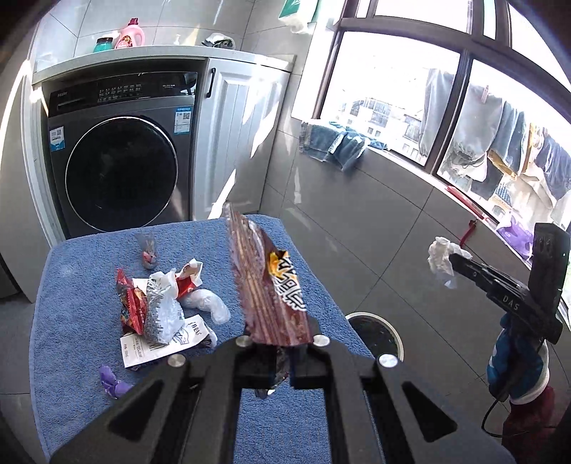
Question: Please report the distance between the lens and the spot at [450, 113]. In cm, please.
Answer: Roughly 48.5 cm

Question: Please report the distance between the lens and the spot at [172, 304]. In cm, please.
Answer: Roughly 26.2 cm

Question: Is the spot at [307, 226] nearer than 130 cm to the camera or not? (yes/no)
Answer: Yes

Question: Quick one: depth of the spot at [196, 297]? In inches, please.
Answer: Roughly 12.3 in

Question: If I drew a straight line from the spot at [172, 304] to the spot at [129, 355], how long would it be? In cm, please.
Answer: Roughly 9.8 cm

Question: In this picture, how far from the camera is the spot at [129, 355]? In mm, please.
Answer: Roughly 202 mm

